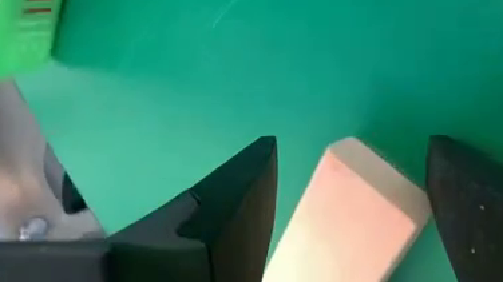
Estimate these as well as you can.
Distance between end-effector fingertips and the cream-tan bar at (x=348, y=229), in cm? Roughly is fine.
2

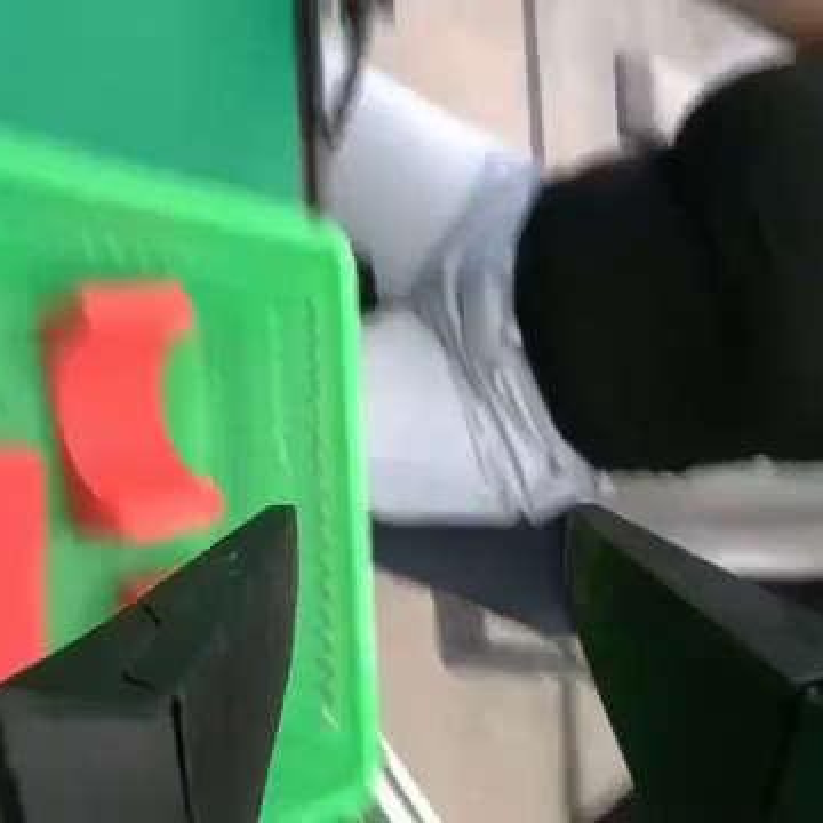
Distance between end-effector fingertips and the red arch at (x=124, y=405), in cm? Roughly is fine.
10

